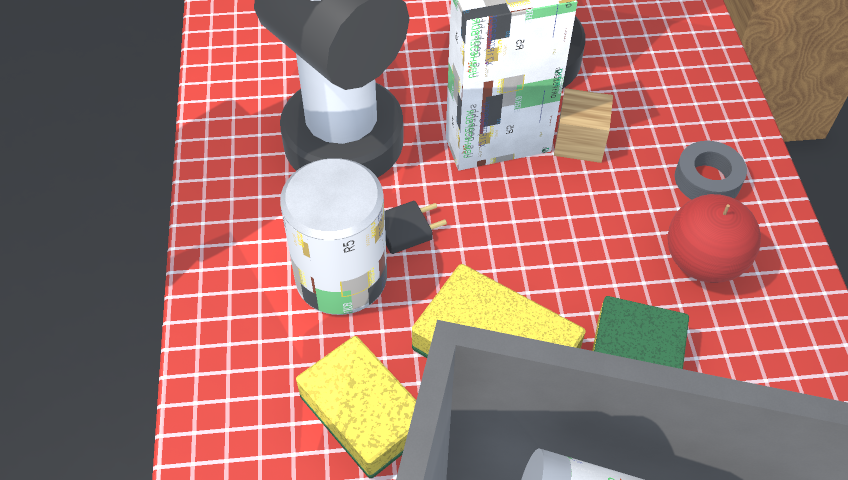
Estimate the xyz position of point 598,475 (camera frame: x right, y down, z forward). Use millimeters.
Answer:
(90, 122, 487)

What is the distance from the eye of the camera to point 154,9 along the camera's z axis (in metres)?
1.999

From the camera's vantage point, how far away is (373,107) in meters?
0.793

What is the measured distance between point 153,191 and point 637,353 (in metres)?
1.224

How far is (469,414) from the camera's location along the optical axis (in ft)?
1.766

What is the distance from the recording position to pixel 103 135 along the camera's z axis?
5.879ft

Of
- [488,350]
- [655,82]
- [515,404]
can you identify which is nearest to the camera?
[488,350]

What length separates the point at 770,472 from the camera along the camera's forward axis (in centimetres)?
51.1

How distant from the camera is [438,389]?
462 millimetres

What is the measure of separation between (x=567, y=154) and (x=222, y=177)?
30.4cm

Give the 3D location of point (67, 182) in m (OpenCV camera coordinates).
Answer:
(-0.654, -0.106, 1.725)

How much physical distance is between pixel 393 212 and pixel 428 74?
18.0 centimetres

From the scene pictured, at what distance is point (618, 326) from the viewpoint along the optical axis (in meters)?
0.704

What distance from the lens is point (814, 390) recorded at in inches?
27.80

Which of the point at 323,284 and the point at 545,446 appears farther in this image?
the point at 323,284

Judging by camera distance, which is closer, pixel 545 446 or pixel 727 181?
pixel 545 446

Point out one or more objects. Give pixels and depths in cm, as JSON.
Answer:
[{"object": "box", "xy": [505, 77], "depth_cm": 74.7}, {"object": "cube", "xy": [583, 125], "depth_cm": 80.3}]

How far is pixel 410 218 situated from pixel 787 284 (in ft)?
1.019
